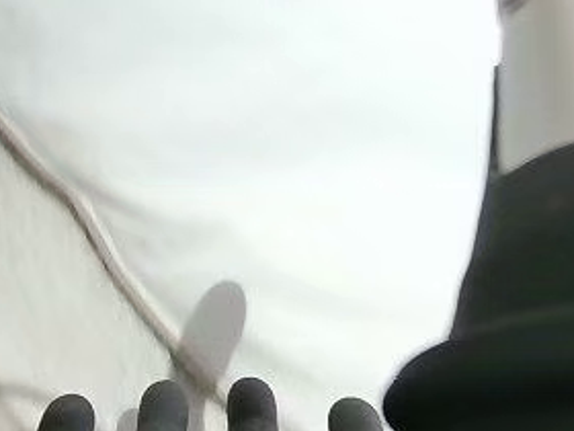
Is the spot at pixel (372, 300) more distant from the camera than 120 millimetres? Yes.
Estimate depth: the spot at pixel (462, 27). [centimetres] 39.0
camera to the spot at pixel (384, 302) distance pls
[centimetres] 29.8
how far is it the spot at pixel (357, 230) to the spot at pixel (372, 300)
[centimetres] 3.5
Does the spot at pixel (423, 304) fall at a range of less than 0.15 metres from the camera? No.
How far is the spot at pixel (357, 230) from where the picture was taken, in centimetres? 31.2
